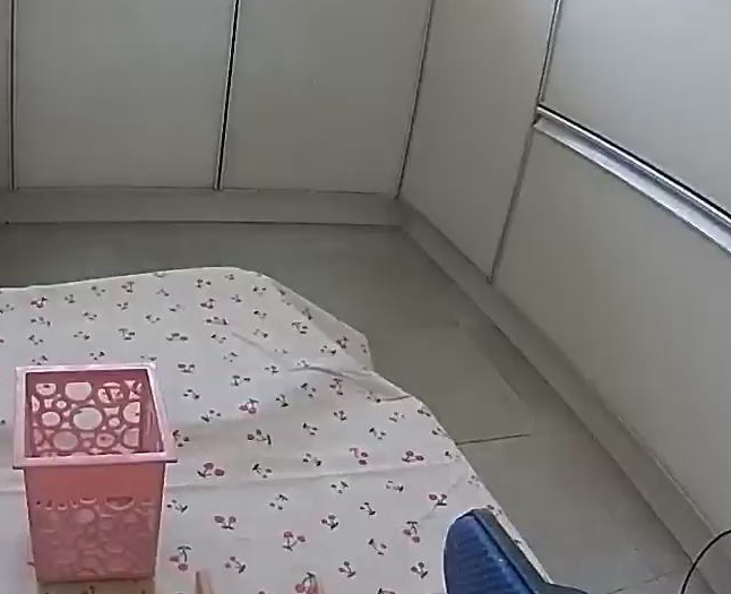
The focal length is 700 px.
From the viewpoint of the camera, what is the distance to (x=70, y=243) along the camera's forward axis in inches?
47.68

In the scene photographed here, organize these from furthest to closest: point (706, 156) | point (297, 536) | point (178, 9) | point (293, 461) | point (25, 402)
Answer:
point (178, 9) → point (706, 156) → point (293, 461) → point (297, 536) → point (25, 402)

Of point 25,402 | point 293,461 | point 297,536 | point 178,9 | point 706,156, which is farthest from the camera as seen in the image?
point 178,9

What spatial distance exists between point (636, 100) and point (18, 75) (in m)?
1.00

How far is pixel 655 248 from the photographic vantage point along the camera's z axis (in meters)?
0.88

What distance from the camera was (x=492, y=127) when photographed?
3.928 ft

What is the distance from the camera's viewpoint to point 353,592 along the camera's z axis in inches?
15.06

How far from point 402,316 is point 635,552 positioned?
58.9 cm

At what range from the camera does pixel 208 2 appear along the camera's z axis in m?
1.15

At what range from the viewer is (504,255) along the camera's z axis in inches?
47.18

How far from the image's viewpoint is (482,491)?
1.609 feet

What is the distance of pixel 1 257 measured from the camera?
1122 millimetres

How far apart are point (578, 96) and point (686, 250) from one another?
297 millimetres

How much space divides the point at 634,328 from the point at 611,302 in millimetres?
58

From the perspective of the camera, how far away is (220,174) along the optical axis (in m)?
1.34

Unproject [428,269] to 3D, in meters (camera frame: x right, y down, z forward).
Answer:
(0.130, -0.055, 1.434)

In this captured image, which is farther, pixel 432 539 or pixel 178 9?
pixel 178 9

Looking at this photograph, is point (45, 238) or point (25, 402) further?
point (45, 238)

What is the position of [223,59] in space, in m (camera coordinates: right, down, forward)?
(-0.244, -0.440, 1.219)

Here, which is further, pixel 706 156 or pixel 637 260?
pixel 637 260

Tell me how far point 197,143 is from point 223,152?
0.06m

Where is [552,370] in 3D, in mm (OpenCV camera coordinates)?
(314, 115, 1125)

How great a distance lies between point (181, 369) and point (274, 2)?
906mm
